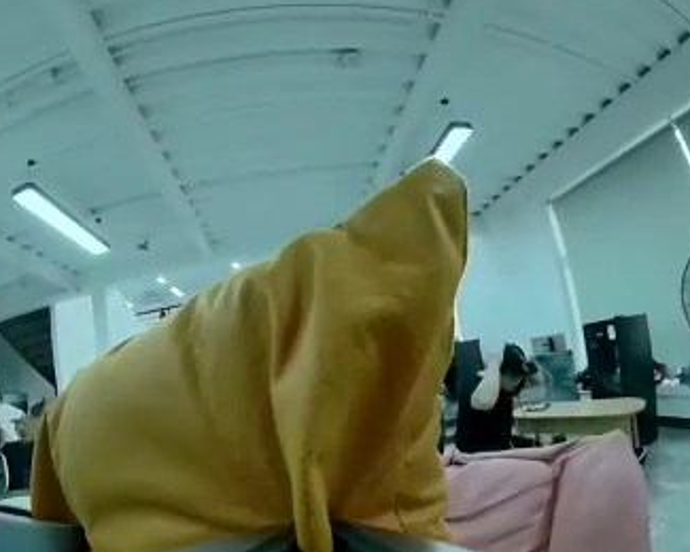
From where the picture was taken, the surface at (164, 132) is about 2228 mm away.
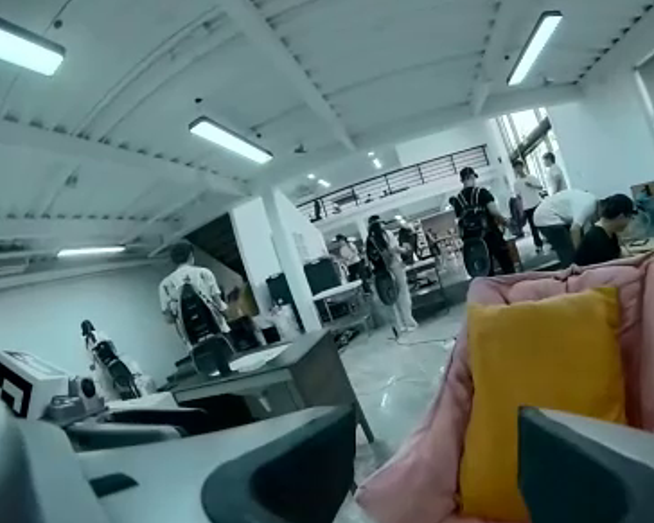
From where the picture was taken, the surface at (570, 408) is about 335 mm away.
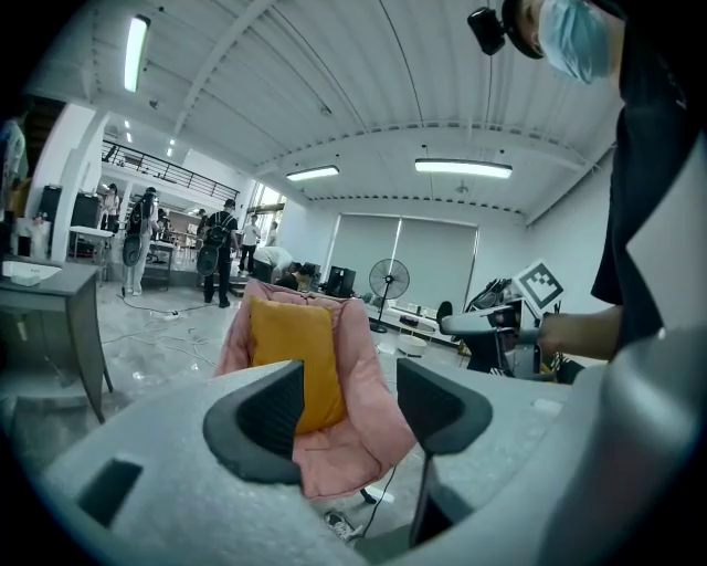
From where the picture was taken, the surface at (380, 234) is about 4130 mm away.
